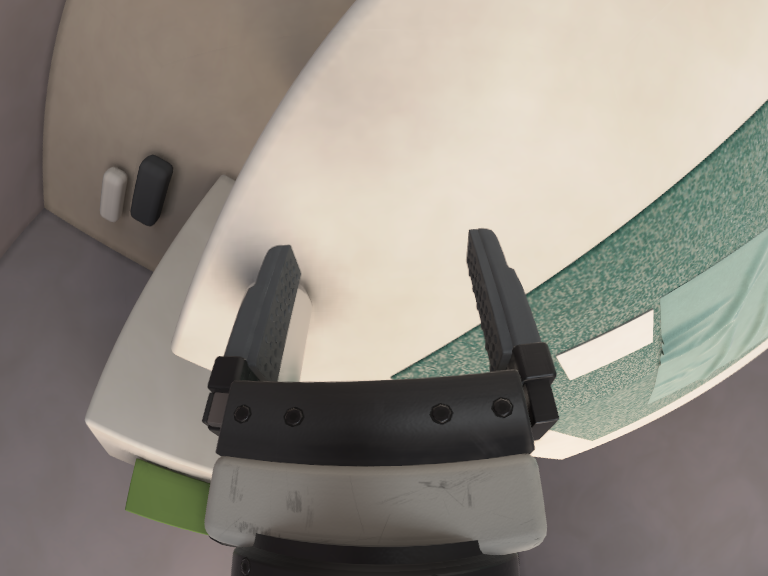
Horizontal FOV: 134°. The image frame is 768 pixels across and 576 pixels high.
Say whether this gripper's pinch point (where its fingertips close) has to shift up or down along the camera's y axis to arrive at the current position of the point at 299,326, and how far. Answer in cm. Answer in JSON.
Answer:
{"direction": "down", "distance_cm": 4.2}

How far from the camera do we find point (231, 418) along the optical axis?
0.066 meters

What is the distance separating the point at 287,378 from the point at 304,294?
0.073 meters

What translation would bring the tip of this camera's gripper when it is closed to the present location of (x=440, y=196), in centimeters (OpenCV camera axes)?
(3.8, -4.4, 7.2)

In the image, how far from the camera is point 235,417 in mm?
66

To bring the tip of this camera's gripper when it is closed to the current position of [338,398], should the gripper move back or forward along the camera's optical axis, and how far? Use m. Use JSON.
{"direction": "back", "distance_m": 0.061}

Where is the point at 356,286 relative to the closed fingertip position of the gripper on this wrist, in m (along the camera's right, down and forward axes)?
(-0.020, 0.013, 0.134)

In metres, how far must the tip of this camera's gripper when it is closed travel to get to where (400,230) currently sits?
0.097

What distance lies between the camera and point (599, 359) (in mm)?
352

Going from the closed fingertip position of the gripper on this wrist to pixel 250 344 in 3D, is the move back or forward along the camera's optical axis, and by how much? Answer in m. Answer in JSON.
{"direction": "back", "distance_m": 0.036}

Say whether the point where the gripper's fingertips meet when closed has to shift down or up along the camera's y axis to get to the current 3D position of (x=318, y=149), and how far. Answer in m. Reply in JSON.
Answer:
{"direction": "up", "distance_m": 0.066}

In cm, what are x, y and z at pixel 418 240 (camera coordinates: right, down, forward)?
(2.4, -3.3, 22.9)

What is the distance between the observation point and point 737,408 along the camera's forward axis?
3.323ft

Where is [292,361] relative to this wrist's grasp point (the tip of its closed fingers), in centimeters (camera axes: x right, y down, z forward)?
(-6.0, 6.4, 8.1)

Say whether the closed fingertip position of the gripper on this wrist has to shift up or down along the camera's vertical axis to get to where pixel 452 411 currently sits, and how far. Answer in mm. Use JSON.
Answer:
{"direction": "down", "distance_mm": 40}

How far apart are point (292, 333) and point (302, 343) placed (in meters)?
0.013

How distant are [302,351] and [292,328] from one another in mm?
19

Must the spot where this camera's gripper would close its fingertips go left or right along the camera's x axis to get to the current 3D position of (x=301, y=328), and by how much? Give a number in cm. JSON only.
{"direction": "left", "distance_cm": 5.8}

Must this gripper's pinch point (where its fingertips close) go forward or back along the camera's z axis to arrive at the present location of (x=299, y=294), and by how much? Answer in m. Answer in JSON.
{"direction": "forward", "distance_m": 0.115}

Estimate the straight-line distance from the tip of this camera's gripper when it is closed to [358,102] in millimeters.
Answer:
91
